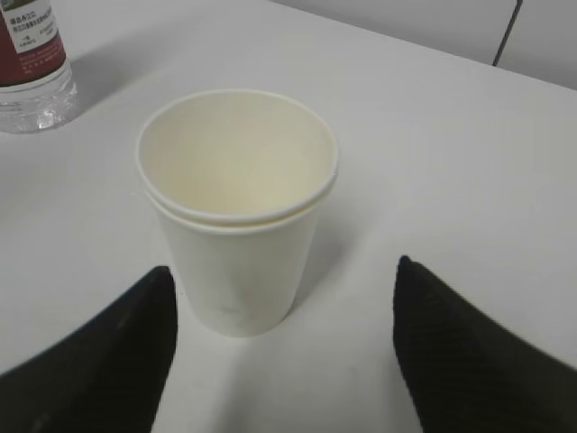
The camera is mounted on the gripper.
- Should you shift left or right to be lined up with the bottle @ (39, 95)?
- Going by the photo, left.
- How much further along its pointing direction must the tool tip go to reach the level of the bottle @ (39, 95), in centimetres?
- 18.4 cm more.
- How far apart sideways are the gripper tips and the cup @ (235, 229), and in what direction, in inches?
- About 0.6 in to the left, I think.
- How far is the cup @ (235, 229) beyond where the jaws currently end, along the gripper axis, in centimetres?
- Roughly 1.7 cm.
